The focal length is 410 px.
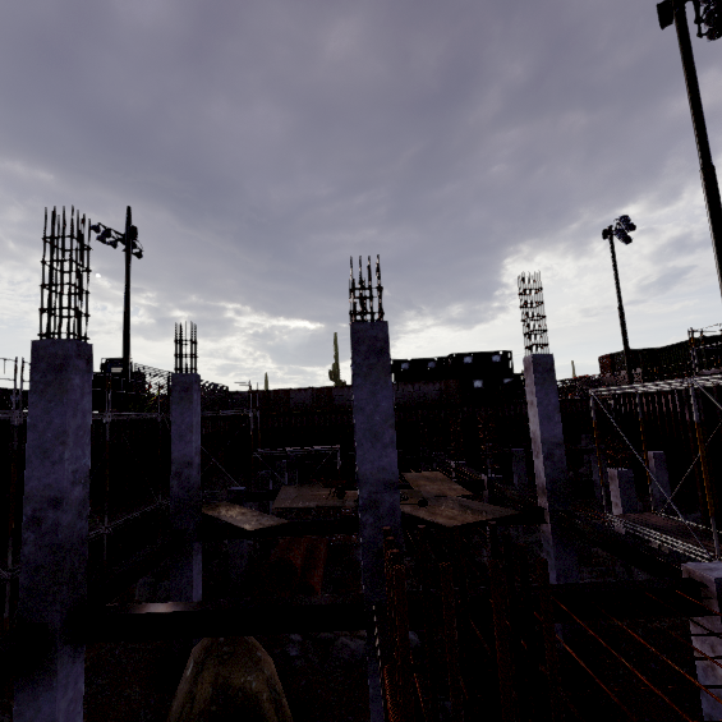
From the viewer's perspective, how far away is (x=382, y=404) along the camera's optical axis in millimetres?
6230

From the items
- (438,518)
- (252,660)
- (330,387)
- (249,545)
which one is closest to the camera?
(252,660)

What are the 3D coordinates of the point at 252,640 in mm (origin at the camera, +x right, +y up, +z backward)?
(-2194, -5637, -8114)

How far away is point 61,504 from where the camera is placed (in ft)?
19.4

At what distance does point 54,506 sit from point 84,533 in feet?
2.48

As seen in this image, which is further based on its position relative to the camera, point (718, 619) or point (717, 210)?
point (717, 210)

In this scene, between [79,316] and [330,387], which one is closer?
[79,316]

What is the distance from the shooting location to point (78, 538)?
620cm

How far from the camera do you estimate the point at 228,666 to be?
718 cm

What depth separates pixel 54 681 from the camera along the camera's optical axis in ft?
18.3

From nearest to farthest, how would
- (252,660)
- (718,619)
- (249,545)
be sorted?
1. (718,619)
2. (252,660)
3. (249,545)

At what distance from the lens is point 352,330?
6.37m

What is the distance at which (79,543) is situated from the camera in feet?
20.4

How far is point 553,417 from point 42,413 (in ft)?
37.3

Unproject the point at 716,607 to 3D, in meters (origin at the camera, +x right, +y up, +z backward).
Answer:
(5.06, -3.52, -6.00)

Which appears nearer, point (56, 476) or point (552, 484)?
point (56, 476)

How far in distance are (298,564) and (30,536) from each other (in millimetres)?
11050

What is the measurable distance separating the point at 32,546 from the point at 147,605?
1.89 m

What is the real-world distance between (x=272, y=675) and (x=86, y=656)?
6.93 m

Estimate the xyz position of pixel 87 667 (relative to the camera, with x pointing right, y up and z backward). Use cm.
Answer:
(-711, -796, -1030)

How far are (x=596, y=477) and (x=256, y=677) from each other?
25.3 meters

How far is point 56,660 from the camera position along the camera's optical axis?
222 inches

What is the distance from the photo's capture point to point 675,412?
74.9 ft
